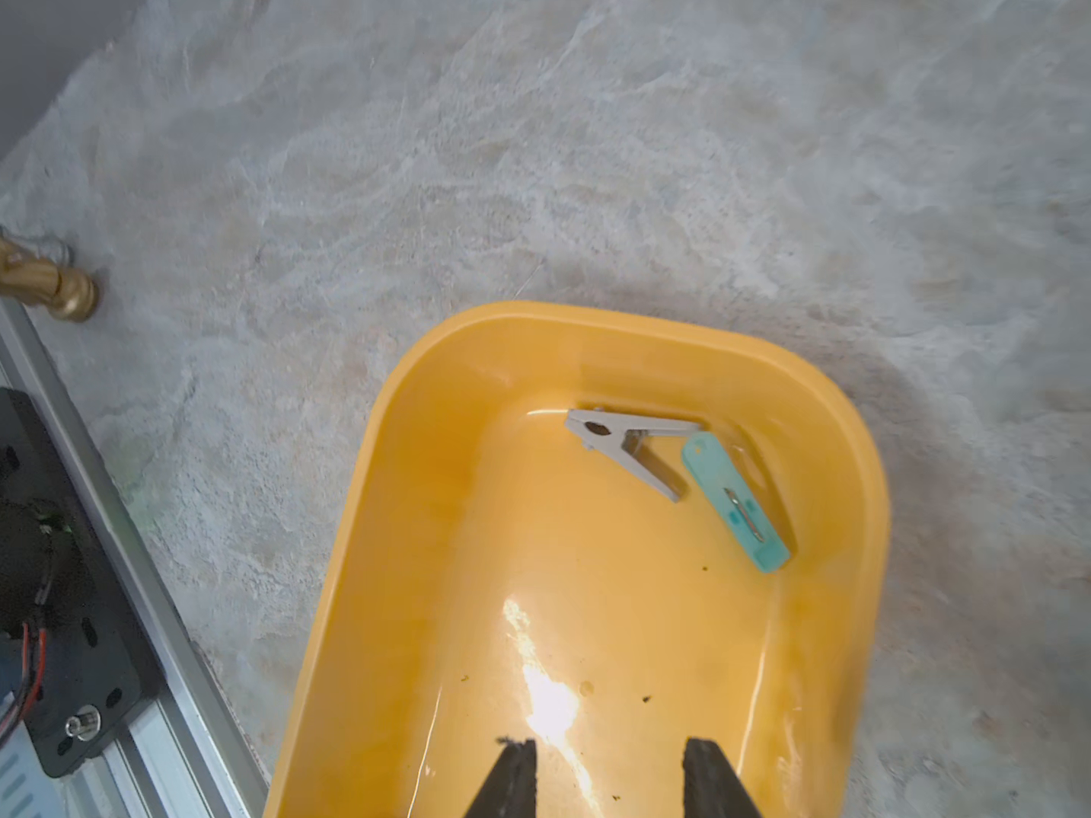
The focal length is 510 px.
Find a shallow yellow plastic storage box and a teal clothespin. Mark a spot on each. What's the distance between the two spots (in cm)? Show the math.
Shallow yellow plastic storage box: at (563, 609), depth ≈ 21.4 cm
Teal clothespin: at (704, 457), depth ≈ 20.0 cm
Difference in the image plane ≈ 8.1 cm
Depth difference = 21.4 − 20.0 = 1.4 cm
Total distance = √(difference in the image plane² + depth difference²) = √(8.1² + 1.4²) = 8.2 cm
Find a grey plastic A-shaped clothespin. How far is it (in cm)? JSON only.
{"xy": [608, 432], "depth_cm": 21.3}
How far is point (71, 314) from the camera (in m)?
0.30
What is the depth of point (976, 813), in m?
0.18
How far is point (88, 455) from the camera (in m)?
0.29
